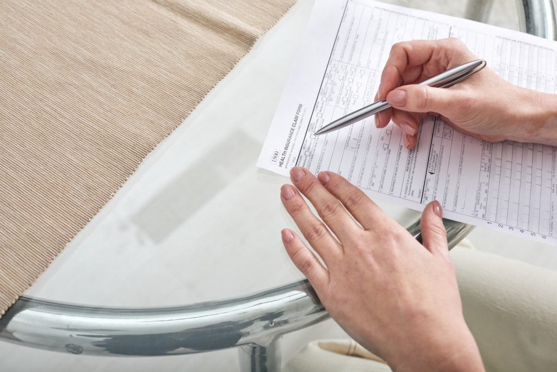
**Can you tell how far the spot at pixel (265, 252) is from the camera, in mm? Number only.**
513

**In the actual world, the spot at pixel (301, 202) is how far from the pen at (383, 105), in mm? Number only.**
93

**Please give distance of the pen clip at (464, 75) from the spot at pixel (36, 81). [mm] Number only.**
318

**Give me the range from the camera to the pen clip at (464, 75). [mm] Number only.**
519

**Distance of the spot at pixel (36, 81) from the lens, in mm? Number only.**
544

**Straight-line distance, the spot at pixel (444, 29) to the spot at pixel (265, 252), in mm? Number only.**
233

